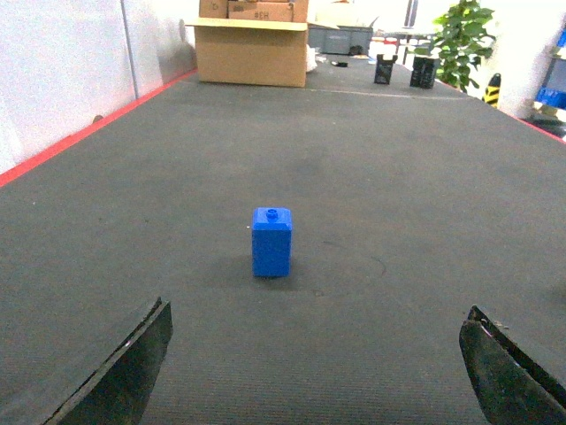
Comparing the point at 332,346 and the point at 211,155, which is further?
the point at 211,155

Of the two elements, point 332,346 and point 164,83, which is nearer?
point 332,346

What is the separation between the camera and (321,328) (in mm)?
366

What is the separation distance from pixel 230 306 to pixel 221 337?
0.137 ft

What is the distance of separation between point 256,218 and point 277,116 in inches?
29.32

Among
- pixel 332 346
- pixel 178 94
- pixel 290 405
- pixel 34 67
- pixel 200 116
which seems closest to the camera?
pixel 290 405

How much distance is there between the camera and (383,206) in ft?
1.977

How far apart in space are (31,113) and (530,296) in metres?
0.920

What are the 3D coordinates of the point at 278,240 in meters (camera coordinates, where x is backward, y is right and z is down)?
(-0.404, -0.013, 0.021)

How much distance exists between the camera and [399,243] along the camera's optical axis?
19.82 inches

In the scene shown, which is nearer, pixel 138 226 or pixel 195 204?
pixel 138 226

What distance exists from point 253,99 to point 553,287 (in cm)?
107.5

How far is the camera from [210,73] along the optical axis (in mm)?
1479

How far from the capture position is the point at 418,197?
0.638 meters

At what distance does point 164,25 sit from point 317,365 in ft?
4.970

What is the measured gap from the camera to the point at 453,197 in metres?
0.650

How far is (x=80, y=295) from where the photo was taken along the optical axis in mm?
391

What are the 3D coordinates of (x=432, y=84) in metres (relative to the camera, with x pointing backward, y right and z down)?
(-1.630, 0.653, -0.632)

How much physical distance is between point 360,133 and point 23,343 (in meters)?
0.856

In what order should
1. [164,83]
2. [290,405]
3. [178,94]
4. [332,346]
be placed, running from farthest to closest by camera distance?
[164,83] → [178,94] → [332,346] → [290,405]

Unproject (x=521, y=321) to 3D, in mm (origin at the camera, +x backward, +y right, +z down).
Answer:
(-385, 251, 109)

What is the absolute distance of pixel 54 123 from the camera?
795 millimetres

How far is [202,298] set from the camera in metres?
0.394
